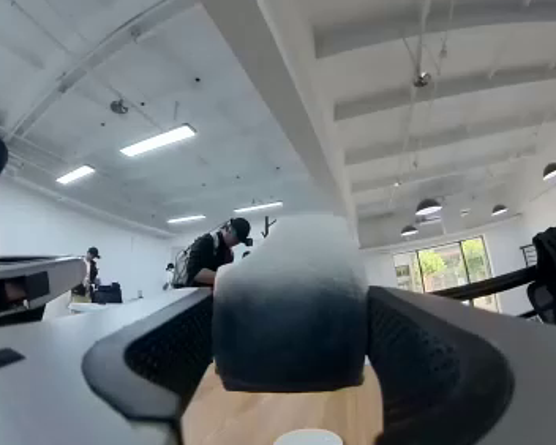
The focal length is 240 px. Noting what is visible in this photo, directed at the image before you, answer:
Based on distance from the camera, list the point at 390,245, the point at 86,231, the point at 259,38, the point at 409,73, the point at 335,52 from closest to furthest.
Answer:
the point at 259,38, the point at 335,52, the point at 409,73, the point at 86,231, the point at 390,245

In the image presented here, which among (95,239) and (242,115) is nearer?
(242,115)

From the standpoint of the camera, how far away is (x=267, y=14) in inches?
31.29

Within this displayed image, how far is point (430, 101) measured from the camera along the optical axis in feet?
10.32

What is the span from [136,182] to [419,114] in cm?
650.4

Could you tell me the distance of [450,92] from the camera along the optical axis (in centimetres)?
289.9

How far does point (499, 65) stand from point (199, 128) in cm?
515.7

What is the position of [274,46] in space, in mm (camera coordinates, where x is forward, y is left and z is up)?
(897, 25, 794)

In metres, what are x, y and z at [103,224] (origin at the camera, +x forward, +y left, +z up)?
(5.299, 4.328, -0.213)

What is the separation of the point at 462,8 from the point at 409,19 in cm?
69.6

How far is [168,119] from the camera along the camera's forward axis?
3427 millimetres

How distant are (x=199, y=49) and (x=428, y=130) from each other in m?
4.40

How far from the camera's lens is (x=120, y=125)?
3.41 meters

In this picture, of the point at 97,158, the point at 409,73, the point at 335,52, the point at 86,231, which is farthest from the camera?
the point at 86,231

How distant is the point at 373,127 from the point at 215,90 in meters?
2.85

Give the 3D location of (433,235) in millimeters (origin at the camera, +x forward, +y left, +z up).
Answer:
(6028, -4324, -517)

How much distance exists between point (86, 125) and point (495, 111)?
7.68 m

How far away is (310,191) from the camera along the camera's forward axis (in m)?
6.30

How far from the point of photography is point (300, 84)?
1.33m

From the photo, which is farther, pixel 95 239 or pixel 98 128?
pixel 95 239

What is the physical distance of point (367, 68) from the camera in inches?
105.89

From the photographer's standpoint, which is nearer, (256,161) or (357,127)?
(357,127)

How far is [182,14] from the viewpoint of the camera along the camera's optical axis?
160.4 centimetres
